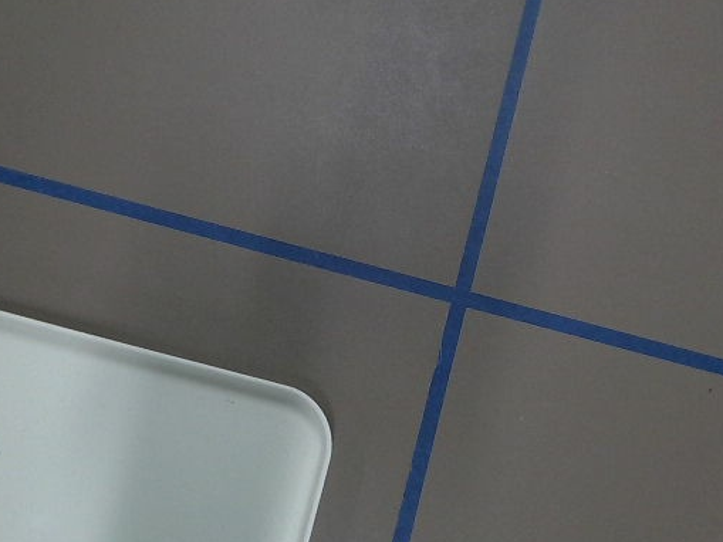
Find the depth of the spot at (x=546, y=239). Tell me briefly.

0.418 meters.

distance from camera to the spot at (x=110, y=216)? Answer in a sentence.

It's about 0.403 meters away.

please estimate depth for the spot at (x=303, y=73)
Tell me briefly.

Close to 0.426 meters.

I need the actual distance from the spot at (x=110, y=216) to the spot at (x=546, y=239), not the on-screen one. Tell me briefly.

Best guess: 0.273 meters.

